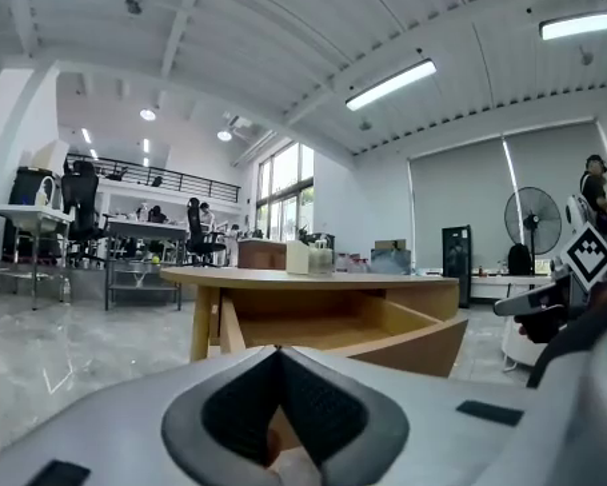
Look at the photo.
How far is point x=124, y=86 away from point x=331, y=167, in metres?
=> 6.512 m
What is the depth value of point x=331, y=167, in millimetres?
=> 4963 mm
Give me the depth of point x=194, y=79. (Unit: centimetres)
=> 198.7 cm
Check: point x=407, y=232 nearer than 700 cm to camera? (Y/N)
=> Y
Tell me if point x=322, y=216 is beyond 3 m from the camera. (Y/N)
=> Y
